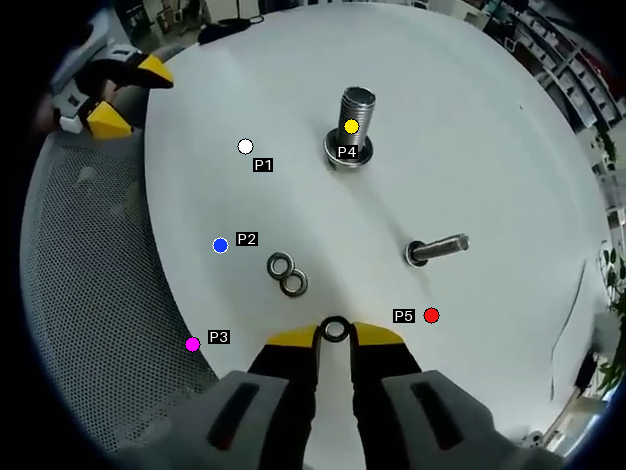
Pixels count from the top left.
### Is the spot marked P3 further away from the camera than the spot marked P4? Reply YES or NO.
YES.

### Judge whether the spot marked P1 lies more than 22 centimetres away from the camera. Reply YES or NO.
NO.

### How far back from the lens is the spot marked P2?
14.4 centimetres.

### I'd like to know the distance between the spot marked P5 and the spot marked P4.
14.6 centimetres.

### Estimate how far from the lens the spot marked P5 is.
13.6 centimetres.

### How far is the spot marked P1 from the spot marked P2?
8.8 centimetres.

